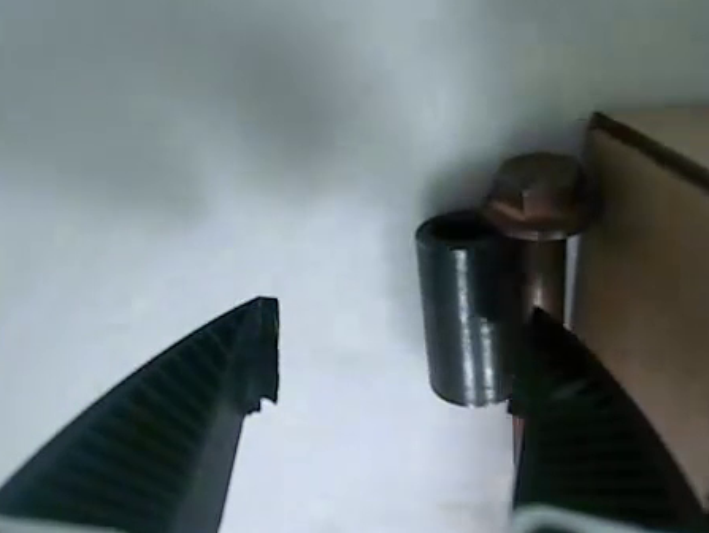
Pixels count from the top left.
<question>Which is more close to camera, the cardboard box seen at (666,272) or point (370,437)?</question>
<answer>the cardboard box seen at (666,272)</answer>
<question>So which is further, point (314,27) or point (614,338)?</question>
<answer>point (614,338)</answer>
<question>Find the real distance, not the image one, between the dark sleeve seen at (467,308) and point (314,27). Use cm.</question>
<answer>6 centimeters</answer>
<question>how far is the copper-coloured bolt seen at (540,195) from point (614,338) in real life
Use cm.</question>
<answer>4 centimeters</answer>
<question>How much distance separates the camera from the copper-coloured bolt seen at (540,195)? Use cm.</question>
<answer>13 centimeters</answer>
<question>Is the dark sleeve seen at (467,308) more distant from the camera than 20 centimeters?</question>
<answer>no</answer>
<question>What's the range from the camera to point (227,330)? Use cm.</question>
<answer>12 centimeters</answer>
